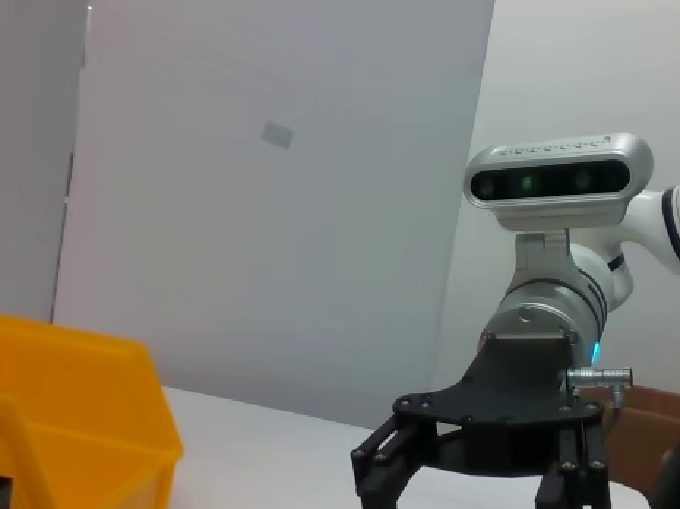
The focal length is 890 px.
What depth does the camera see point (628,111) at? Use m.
2.25
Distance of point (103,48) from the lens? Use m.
0.90
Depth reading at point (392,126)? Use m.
0.92
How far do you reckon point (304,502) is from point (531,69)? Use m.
1.85
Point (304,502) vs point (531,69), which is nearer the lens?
point (304,502)
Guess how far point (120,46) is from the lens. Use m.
0.90
